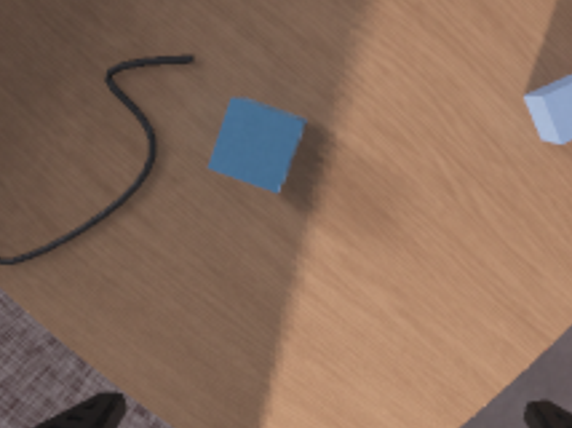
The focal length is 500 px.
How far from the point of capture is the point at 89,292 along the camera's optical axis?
42.2cm

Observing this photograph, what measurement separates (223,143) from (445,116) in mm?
165

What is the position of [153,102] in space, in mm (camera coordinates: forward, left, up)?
(379, 104, 88)

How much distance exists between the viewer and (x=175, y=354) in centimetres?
42.8

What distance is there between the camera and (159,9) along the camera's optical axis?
1.188ft

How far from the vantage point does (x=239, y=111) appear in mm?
325

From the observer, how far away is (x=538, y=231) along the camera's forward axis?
0.37 m

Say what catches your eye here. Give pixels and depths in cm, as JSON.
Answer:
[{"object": "block", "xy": [257, 143], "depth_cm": 32.8}]

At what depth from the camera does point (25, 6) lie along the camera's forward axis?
36.9 centimetres

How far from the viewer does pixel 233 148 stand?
331 millimetres

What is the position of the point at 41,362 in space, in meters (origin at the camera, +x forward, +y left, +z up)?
(0.693, 0.385, -0.217)

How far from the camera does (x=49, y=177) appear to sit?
401 millimetres
